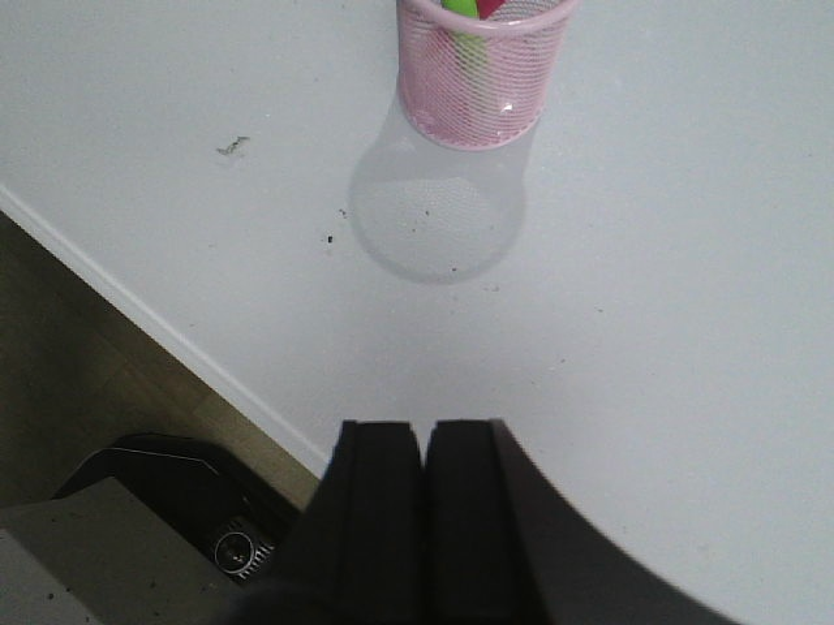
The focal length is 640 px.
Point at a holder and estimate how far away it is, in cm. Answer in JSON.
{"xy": [484, 73], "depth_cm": 28.1}
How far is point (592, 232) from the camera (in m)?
0.332
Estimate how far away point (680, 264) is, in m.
0.328
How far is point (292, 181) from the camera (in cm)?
33.8
